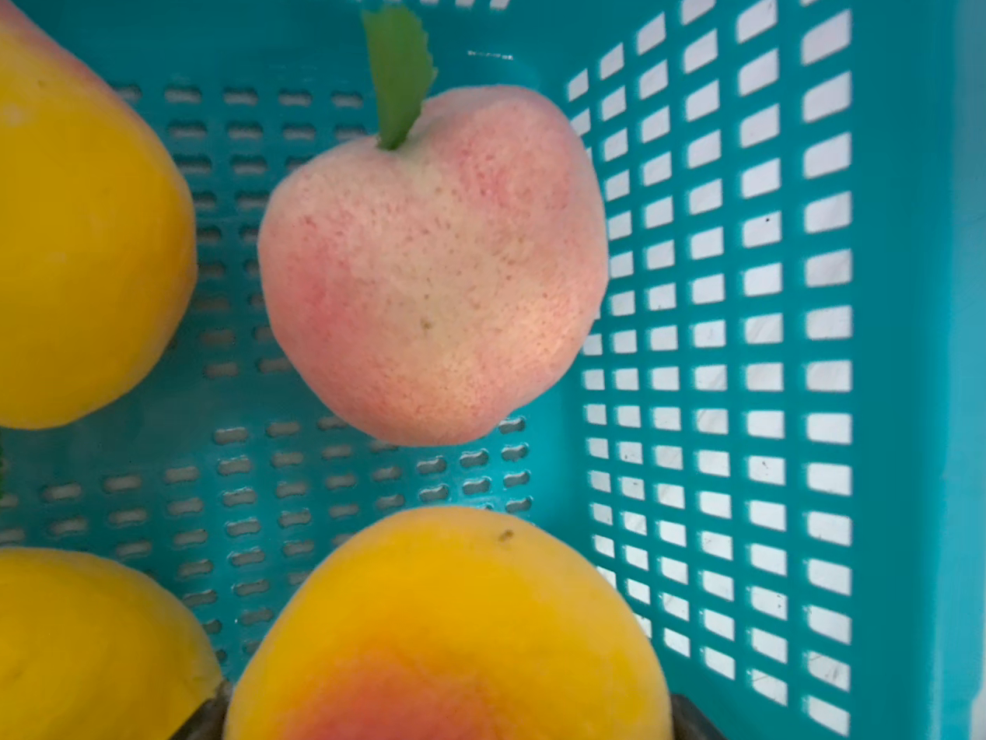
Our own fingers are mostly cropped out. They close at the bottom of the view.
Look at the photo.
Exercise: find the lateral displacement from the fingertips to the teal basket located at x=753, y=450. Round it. right by 8 cm
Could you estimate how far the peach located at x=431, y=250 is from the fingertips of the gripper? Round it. approx. 8 cm
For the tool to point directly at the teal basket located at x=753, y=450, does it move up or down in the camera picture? up
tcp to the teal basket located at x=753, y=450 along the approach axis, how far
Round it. approx. 5 cm
